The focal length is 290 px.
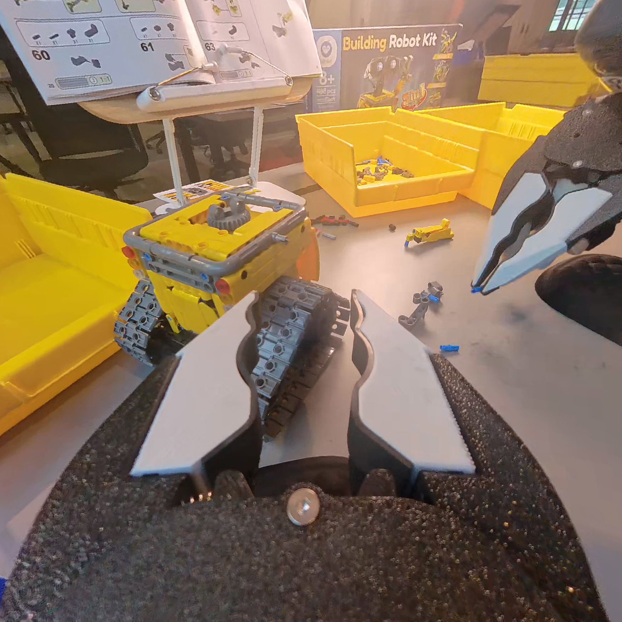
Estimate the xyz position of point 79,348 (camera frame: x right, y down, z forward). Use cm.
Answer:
(-17.3, 2.8, 21.5)

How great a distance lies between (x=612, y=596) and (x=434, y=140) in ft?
1.944

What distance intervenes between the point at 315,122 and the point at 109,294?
51.6 centimetres

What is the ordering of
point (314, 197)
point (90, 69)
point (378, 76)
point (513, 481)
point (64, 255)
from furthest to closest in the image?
point (378, 76)
point (314, 197)
point (64, 255)
point (90, 69)
point (513, 481)

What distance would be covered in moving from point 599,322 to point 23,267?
64.0cm

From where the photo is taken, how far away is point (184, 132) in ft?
5.871

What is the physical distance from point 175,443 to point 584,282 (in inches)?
14.78

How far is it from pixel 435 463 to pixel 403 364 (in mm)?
32

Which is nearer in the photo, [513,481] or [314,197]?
[513,481]

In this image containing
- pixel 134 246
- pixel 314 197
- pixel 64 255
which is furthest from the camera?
pixel 314 197

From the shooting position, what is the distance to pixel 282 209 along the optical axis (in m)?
0.204

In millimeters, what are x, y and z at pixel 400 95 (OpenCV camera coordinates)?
(198, -473, 658)

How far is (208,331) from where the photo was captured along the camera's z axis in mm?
104

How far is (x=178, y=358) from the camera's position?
0.092 meters

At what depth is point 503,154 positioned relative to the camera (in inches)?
16.46

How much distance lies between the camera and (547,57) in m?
0.781

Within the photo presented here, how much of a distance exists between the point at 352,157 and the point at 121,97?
0.271m

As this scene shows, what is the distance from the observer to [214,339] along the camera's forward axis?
0.100 m

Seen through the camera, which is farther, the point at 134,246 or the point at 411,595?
the point at 134,246

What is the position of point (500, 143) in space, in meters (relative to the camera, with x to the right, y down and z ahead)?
(0.267, -0.235, 0.418)

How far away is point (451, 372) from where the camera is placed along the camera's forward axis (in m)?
0.087

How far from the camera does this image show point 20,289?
33.5 cm

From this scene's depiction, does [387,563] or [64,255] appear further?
[64,255]
